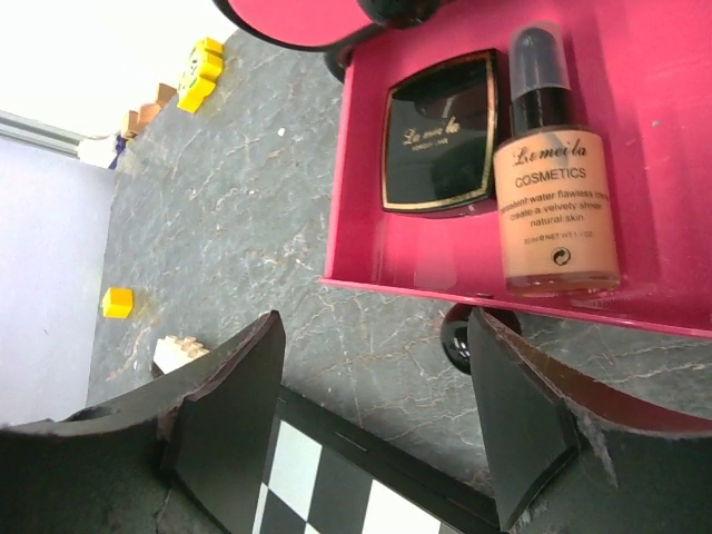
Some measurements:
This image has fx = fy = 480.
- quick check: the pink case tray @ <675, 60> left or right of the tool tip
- Right
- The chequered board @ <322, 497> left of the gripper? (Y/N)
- Y
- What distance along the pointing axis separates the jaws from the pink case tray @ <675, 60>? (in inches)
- About 2.8 inches
